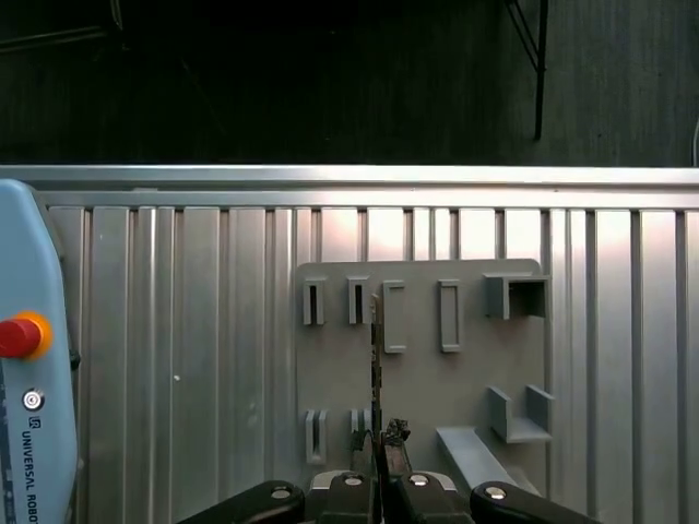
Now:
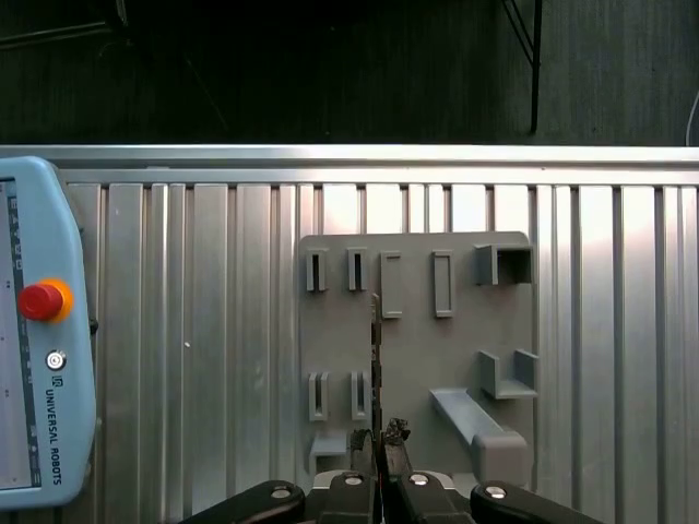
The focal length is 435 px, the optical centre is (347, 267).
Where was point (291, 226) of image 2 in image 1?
[287, 253]
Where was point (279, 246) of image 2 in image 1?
[274, 273]
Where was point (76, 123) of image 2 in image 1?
[71, 129]
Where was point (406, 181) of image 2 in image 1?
[411, 205]
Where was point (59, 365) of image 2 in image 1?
[37, 404]
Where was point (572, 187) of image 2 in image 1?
[588, 210]
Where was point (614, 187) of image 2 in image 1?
[632, 210]
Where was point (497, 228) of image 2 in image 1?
[507, 255]
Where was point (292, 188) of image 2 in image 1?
[288, 211]
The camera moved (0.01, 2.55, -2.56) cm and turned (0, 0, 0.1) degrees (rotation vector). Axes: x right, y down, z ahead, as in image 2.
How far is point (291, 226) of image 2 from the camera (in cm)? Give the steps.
Match in image 1: (287, 253)
Lens distortion: small
Without the rotation = (287, 253) rotated by (0, 0, -0.1) degrees = (287, 253)
Disparity in y = 253 - 226 = 27 px
Pixels from centre = 253 - 267 = -14 px
Depth = (focal length * move down - pixels from centre * move ahead) / disparity = (435 * 2.55 - (-14) * (-2.56)) / 27 = (1109.25 - 35.84) / 27 = 1073.41 / 27 = 39.8 cm
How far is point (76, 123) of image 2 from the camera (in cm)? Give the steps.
Match in image 1: (71, 129)
Lens distortion: small
Without the rotation = (71, 129) rotated by (0, 0, -0.1) degrees = (71, 129)
Disparity in y = 129 - 123 = 6 px, too small to triangulate
Depth by eye ~ 123.0 cm
